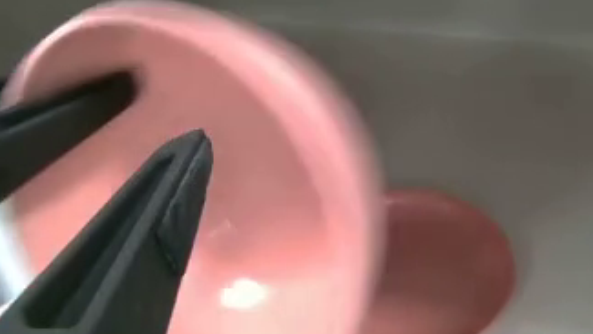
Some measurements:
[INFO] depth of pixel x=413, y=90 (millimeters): 635
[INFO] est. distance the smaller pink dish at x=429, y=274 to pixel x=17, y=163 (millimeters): 299
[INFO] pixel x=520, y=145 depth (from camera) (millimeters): 541
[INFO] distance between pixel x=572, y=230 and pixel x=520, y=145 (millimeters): 115
